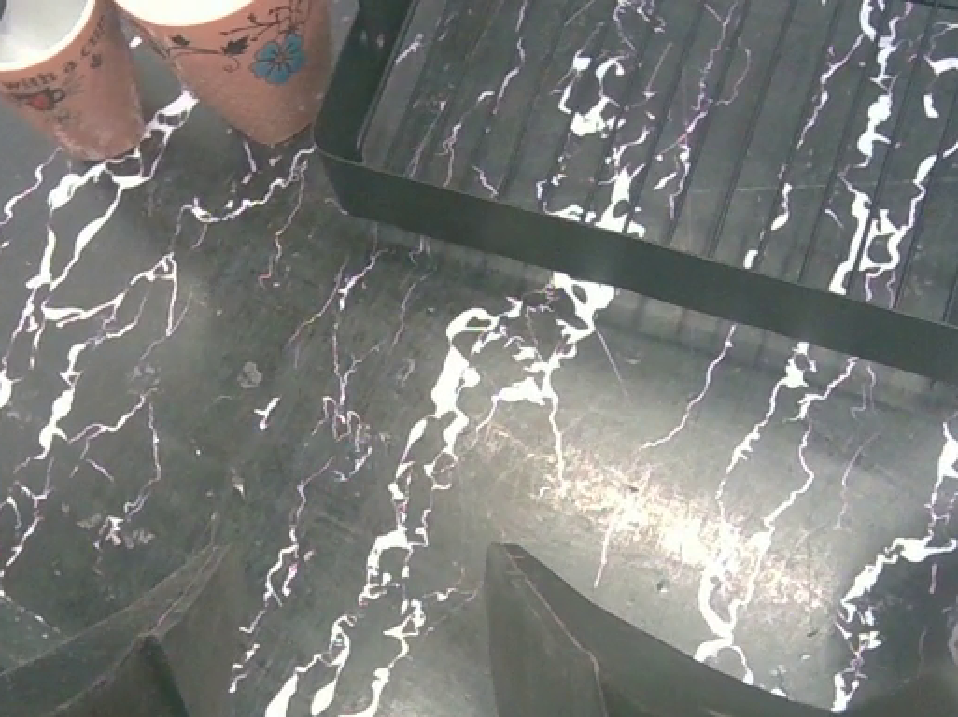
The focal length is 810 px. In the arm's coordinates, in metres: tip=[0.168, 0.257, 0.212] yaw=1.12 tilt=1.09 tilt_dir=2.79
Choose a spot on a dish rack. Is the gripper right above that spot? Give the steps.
Dish rack: at (858, 172)
Spot straight below the gripper: (441, 595)
Error right in the image ≈ 0.184 m
Error up in the image ≈ 0.173 m
Image right, in the arm's axes = (cos(yaw), sin(yaw)) = (cos(1.12), sin(1.12)) = (0.436, 0.900)
Image up, in the arm's axes = (-sin(yaw), cos(yaw)) = (-0.900, 0.436)
Move = error right × image right + error up × image up = 0.184 × (0.436, 0.900) + 0.173 × (-0.900, 0.436) = (-0.075, 0.241) m
New position = tip + move = (0.168, 0.257) + (-0.075, 0.241) = (0.093, 0.498) m
Length of the move = √((-0.075)² + 0.241²) = 0.252 m
Lined up (within 0.02 m)? 0.252 ≥ 0.02, so no
